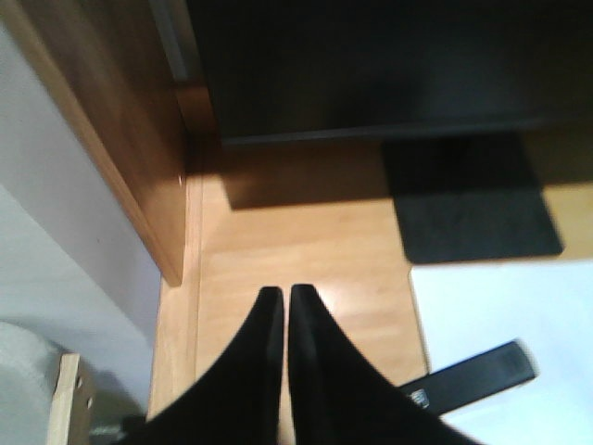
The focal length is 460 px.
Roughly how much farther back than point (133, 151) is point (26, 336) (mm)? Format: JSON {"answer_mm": 140}
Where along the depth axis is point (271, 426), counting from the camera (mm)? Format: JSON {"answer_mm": 65}
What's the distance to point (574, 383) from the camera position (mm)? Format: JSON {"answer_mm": 423}
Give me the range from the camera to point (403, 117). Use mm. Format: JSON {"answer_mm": 385}
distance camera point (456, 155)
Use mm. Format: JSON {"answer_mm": 570}
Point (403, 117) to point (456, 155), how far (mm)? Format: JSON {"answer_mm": 218}
